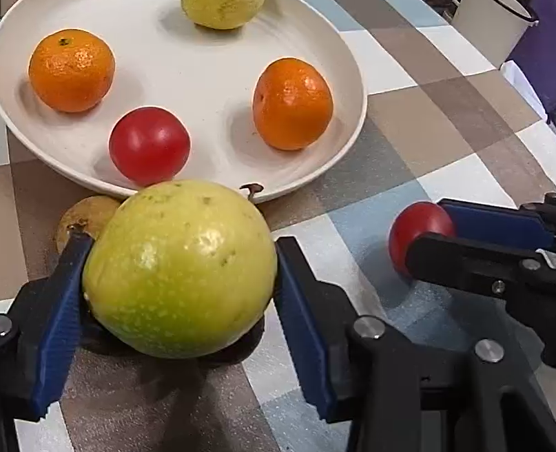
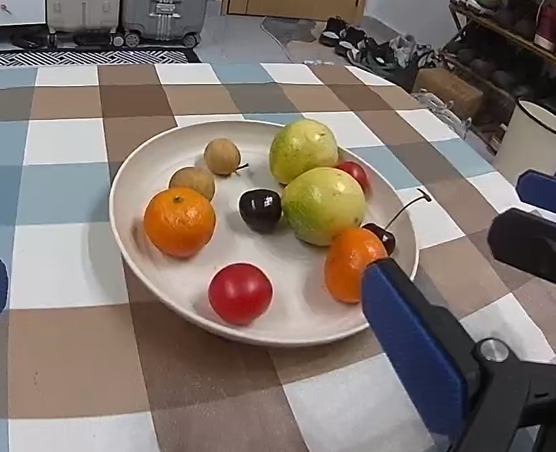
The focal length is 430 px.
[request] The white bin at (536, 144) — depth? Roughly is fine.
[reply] About 128 cm
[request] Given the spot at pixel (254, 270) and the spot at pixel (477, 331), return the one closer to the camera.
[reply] The spot at pixel (254, 270)
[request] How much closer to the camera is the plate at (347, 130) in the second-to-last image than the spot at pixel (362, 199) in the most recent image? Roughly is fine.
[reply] 7 cm
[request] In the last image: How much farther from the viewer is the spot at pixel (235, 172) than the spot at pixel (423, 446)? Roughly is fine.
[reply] About 14 cm
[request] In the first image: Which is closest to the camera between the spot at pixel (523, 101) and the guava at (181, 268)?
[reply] The guava at (181, 268)
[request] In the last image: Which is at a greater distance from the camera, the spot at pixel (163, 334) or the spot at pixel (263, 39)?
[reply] The spot at pixel (263, 39)
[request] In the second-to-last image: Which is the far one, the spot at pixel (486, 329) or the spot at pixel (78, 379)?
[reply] The spot at pixel (486, 329)
